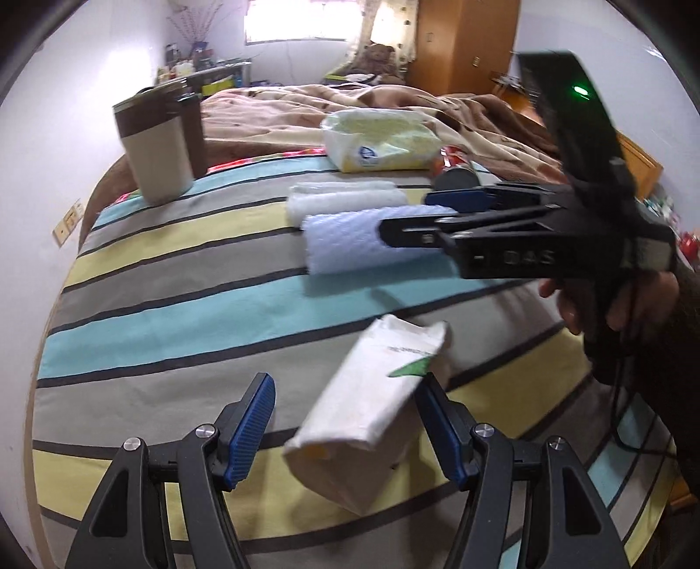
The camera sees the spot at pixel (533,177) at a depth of 0.466 m.
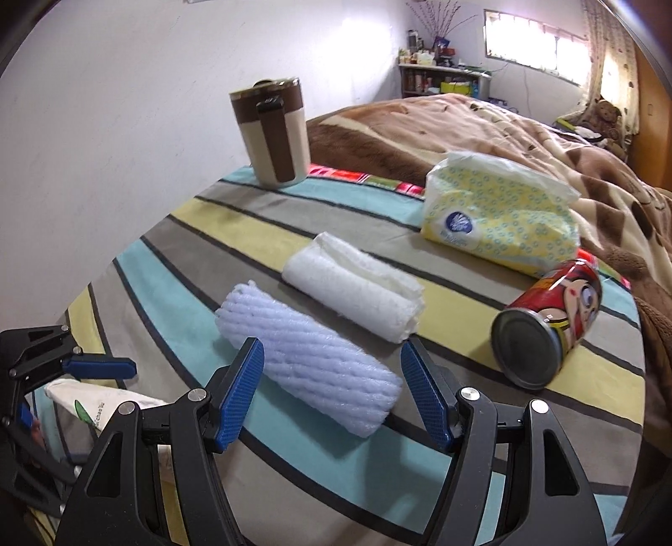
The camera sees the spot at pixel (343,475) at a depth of 0.100 m.
